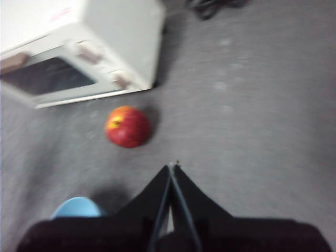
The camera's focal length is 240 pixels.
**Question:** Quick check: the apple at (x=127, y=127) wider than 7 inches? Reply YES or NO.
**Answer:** NO

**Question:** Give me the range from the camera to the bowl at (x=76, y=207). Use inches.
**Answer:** about 16.0 inches

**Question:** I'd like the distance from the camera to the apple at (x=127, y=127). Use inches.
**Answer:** about 15.4 inches

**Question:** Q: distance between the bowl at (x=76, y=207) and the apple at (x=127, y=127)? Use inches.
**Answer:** about 6.5 inches

